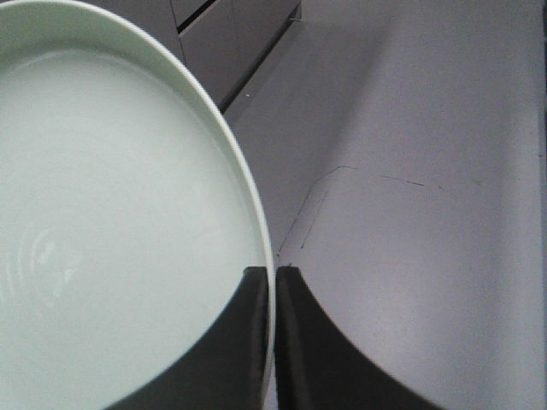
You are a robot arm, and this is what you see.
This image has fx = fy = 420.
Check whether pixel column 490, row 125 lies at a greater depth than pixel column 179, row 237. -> yes
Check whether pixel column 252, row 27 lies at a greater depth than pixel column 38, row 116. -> yes
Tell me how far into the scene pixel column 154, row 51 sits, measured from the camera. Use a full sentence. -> Pixel column 154, row 51 has a depth from the camera of 160 millimetres.
